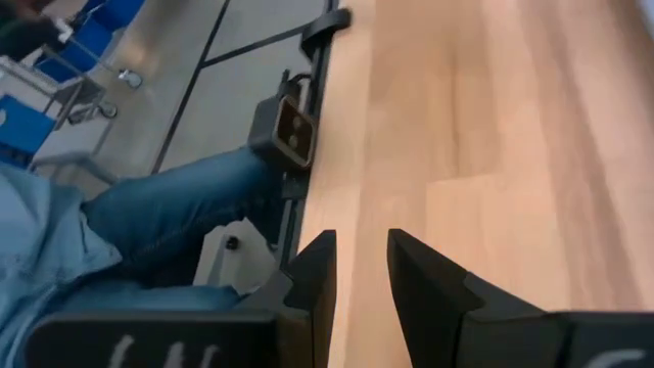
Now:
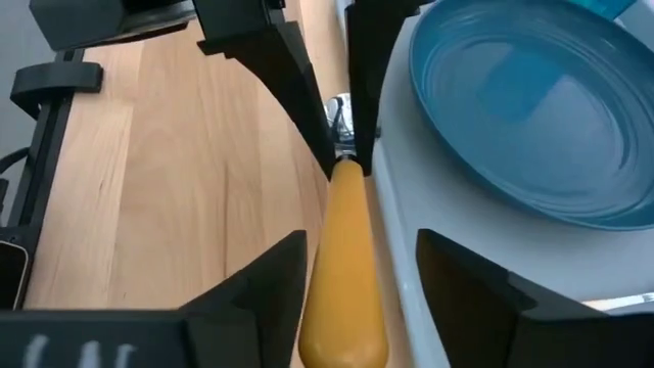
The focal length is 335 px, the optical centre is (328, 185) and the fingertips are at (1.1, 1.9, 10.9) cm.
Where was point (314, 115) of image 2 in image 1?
out of view
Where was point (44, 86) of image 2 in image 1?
[315, 32]
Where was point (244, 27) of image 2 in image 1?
out of view
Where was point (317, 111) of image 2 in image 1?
out of view
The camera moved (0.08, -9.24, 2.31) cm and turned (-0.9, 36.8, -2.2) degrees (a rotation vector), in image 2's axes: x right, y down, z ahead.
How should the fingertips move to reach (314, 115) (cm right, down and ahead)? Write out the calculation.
Match in image 1: out of view, so can't triangulate
Depth by eye ≈ 13.4 cm
Right of the camera = (x - centre x) × depth / focal length = (314 - 328) × 13.4 / 335 = -0.6 cm
Down from the camera = (y - centre y) × depth / focal length = (115 - 185) × 13.4 / 335 = -2.8 cm
From the fingertips = (right, down, depth) - fingertips = (-0.6, -2.8, 13.4) - (1.1, 1.9, 10.9) = (-1.7, -4.7, 2.5) cm
Between the fingers? no
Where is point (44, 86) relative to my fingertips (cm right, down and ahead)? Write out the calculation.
Match in image 1: (315, 32)
Lens distortion: small
Corrected for the turn = (315, 32) rotated by (0.9, -36.8, 2.2) degrees = (64, -24)
Disparity in y = -24 - 86 = -110 px
Pixels from centre = -24 - 185 = -209 px
Depth = (focal length × move down - pixels from centre × move ahead) / disparity = (335 × (-9.24) - (-209) × 2.31) / (-110) = (-3095.4 - (-482.79)) / (-110) = -2612.61 / (-110) = 23.8 cm
Right of the camera ≈ -20.5 cm
Down from the camera ≈ -7.2 cm
From the fingertips = (right, down, depth) - fingertips = (-20.5, -7.2, 23.8) - (1.1, 1.9, 10.9) = (-21.6, -9.1, 12.9) cm
Between the fingers? no
